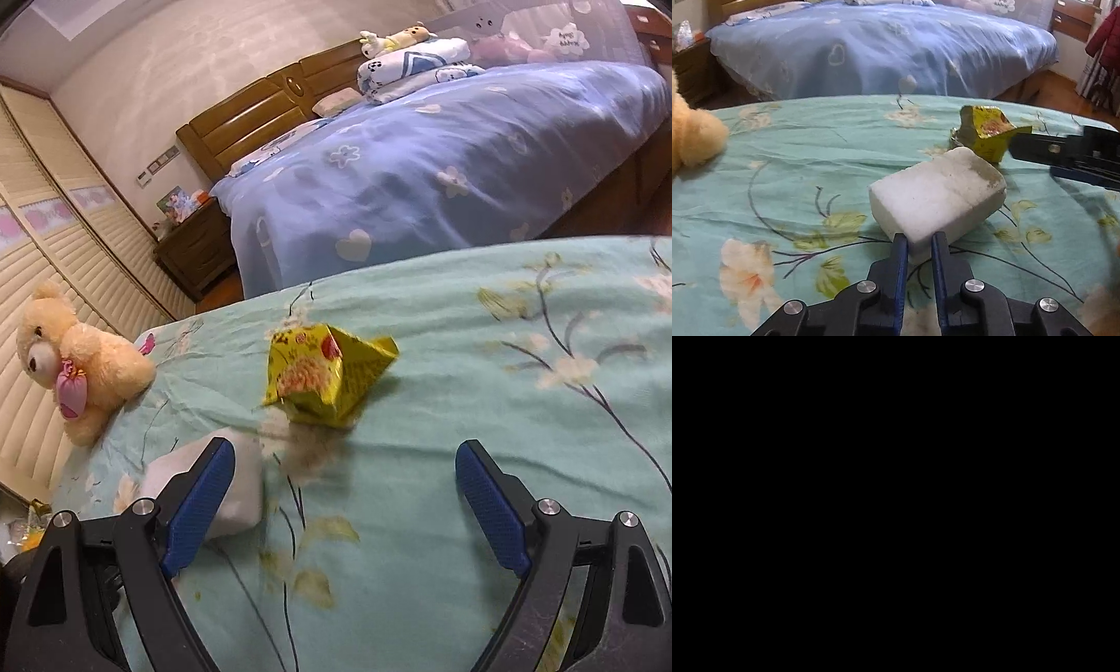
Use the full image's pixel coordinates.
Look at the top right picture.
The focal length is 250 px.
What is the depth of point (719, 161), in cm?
20.8
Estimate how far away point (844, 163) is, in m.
0.220
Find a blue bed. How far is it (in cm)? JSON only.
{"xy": [885, 47], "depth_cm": 39.5}
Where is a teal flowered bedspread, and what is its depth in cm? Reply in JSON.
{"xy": [799, 161], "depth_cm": 21.8}
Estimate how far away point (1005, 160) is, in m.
0.245
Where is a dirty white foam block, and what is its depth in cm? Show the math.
Position in the image: (939, 195)
Endpoints: (919, 163), (961, 236)
Span in the image = √((961 − 919)² + (236 − 163)²) = 84 px
Real span ≈ 5.3 cm
Depth = focal length × real span / span in the image = 250 × 5.3 / 84 = 15.8 cm
